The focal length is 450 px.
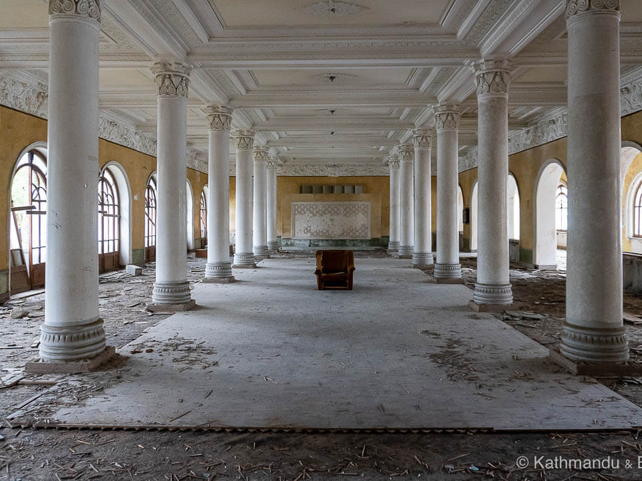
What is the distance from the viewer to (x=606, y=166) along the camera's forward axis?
4.94 m

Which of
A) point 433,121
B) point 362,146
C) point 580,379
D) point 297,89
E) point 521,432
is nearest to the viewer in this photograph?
point 521,432

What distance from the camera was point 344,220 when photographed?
1095 inches

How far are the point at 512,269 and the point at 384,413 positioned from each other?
44.3 feet

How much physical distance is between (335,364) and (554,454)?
8.55 feet

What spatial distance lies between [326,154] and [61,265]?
1957cm

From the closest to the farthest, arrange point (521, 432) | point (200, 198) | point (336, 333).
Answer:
point (521, 432) → point (336, 333) → point (200, 198)

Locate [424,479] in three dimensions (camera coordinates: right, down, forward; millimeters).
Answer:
(699, 1610, 3020)

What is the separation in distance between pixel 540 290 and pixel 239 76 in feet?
29.4

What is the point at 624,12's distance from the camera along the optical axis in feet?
23.7

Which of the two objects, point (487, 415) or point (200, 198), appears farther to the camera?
point (200, 198)

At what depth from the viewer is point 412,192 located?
1995 centimetres

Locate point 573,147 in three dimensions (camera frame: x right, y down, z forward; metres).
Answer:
(2.93, -1.07, 5.16)

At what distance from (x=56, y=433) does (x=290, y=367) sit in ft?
7.81

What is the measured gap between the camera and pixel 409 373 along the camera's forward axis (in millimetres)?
5032

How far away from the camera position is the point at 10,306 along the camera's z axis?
31.1ft

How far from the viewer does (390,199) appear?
23.6 m

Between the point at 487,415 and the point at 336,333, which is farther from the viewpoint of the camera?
the point at 336,333

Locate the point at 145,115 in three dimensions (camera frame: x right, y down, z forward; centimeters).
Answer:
(-593, -422, 1550)

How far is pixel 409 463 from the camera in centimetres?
322

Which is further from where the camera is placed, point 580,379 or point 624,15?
point 624,15

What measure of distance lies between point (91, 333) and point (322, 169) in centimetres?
2365

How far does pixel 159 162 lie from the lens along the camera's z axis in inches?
339
